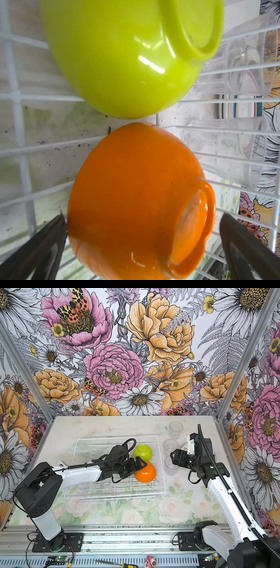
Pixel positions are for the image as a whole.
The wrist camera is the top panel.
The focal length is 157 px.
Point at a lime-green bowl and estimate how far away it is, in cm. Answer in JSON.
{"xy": [119, 60], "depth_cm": 7.2}
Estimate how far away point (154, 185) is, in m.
0.086
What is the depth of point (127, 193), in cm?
8.5
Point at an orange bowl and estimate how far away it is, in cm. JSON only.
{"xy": [133, 194], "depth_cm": 8.5}
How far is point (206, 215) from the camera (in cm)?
11.2
